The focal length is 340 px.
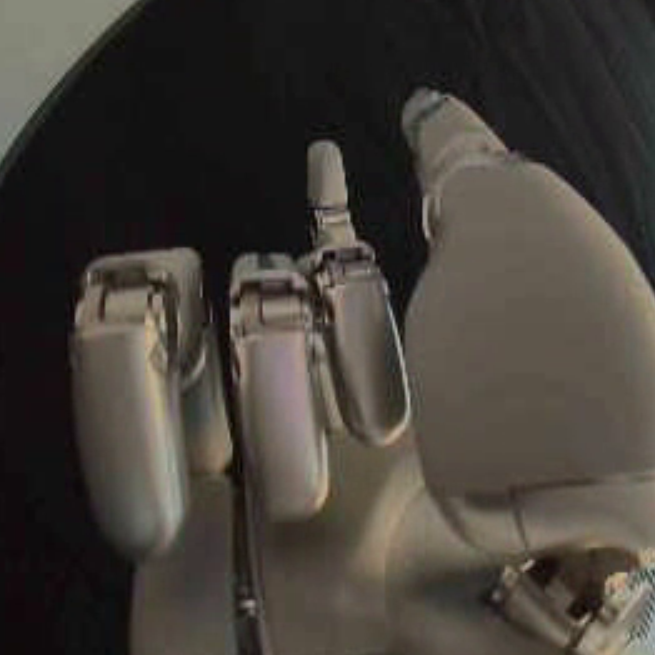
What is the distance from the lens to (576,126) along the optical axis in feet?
2.642

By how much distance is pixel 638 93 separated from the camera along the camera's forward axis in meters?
0.979

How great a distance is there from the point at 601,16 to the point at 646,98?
1.548 feet

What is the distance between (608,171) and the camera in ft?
2.855

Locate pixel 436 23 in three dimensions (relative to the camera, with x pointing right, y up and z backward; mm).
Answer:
(234, 568, -621)

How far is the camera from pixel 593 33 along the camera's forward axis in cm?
86.4

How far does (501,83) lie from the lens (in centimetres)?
69.7

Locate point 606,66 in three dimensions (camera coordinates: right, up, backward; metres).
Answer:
(1.151, 0.842, -0.884)

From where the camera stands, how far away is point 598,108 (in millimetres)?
854

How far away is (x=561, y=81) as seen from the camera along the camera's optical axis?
78.0 cm

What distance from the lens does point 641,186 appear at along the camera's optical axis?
95.3 cm

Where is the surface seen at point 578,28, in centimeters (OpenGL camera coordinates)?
(95.7, 91.2, -82.6)

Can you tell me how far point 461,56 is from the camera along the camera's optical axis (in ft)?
2.135
